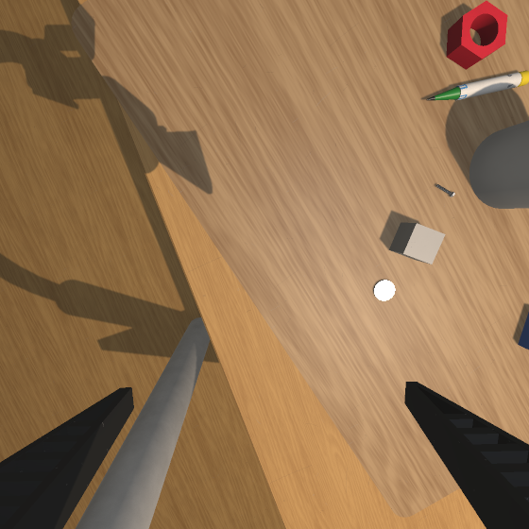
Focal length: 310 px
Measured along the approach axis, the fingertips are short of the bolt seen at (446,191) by 0.208m.
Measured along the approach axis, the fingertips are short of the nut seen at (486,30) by 0.206m.
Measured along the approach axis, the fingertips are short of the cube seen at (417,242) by 0.179m.
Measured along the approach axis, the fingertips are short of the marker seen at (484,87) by 0.202m.
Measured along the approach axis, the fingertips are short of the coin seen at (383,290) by 0.204m.
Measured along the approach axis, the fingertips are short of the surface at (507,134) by 0.183m.
